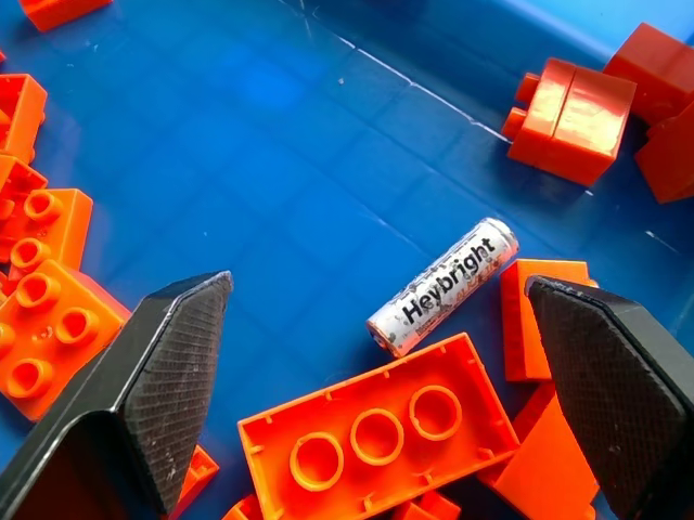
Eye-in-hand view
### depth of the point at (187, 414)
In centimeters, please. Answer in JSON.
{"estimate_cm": 7.5}

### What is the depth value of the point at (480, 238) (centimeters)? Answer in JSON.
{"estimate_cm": 12.5}

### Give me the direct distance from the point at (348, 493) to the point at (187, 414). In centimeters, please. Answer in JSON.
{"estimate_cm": 4.9}

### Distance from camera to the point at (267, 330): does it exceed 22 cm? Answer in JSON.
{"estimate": false}

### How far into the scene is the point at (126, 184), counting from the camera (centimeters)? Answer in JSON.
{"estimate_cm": 15.4}

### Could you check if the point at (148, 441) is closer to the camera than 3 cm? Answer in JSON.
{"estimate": false}

